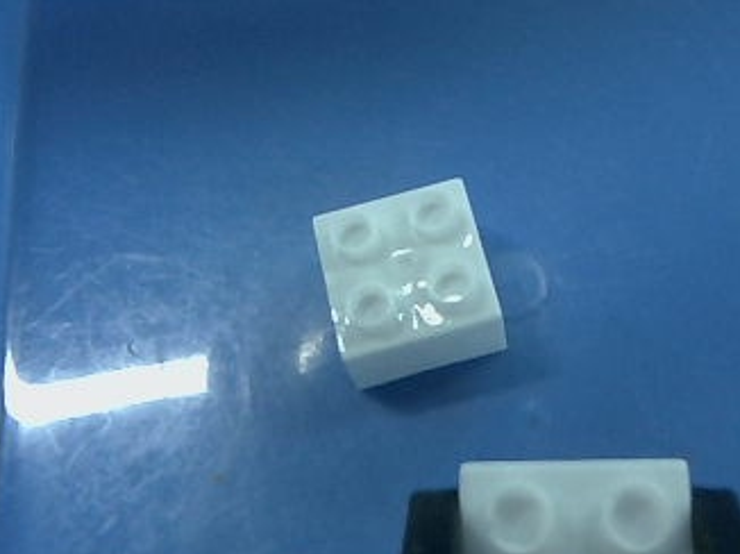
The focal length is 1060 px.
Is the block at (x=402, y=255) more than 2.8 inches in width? Nope.
